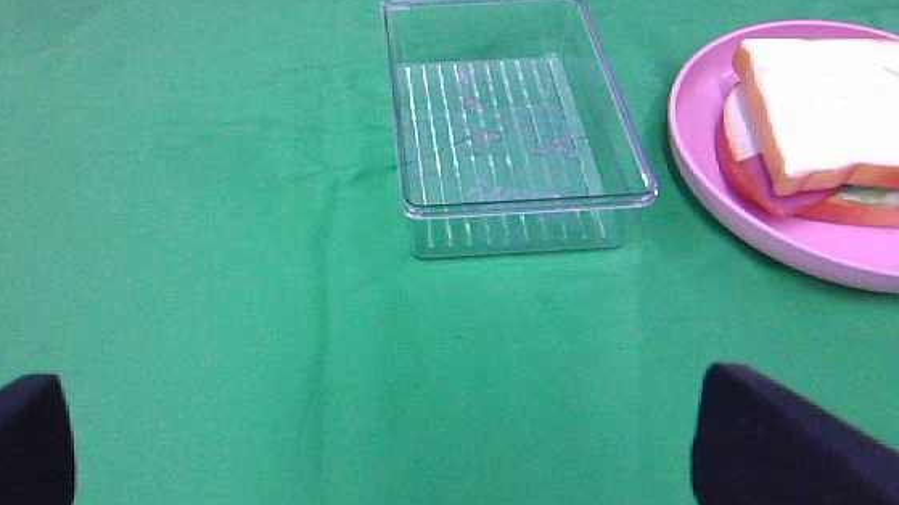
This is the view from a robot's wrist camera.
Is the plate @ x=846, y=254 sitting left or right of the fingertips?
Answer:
right
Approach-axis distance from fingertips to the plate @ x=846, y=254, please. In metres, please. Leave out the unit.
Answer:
0.298
